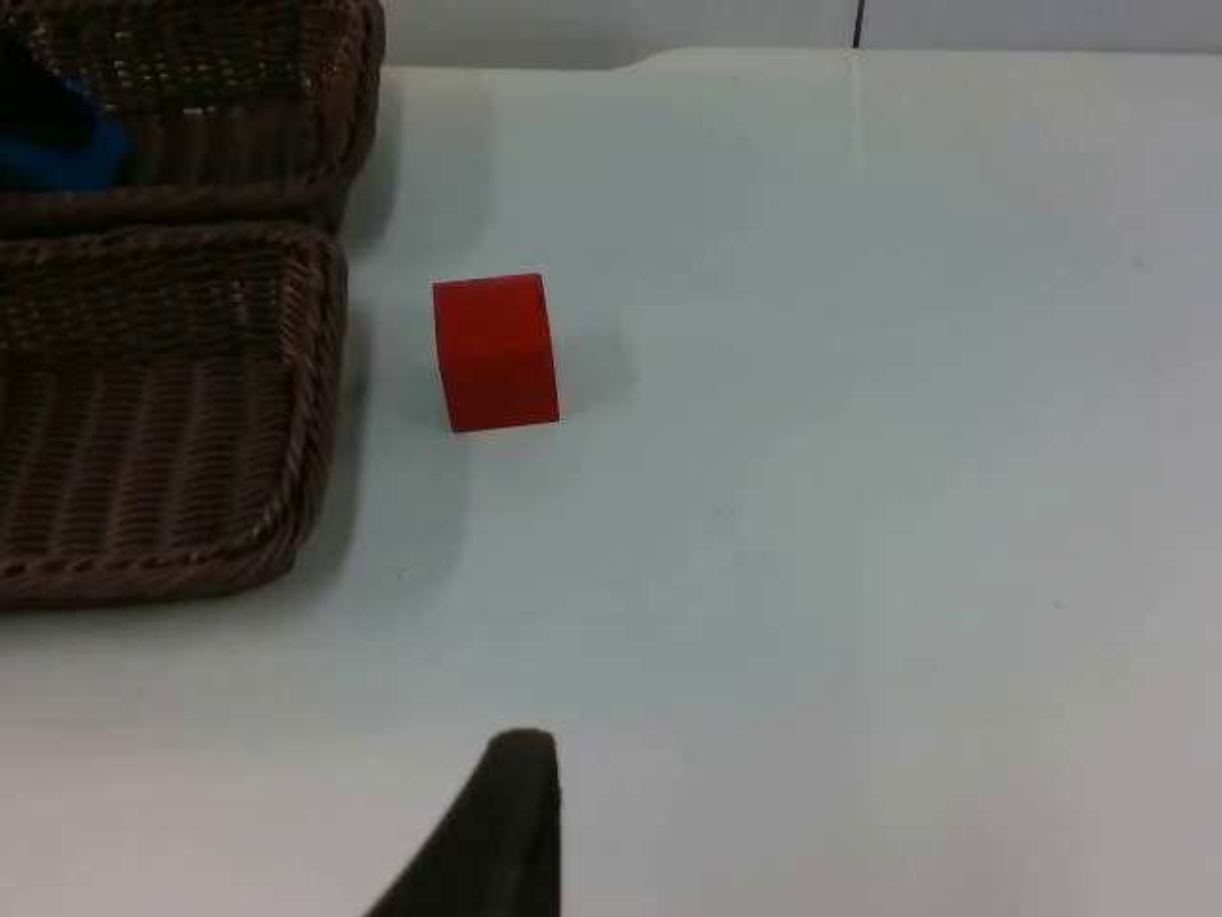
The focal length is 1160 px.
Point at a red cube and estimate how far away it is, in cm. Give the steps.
Position in the image: (499, 352)
Endpoints: (487, 277), (503, 427)
Apparent size = sqrt((503 - 487)^2 + (427 - 277)^2) = 151 px
Real size: about 6.7 cm
Distance from the camera = focal length * real size / apparent size = 1160 * 6.7 / 151 = 51.5 cm
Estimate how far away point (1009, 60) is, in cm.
70.5
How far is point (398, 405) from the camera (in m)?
0.540
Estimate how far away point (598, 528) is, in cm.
49.0
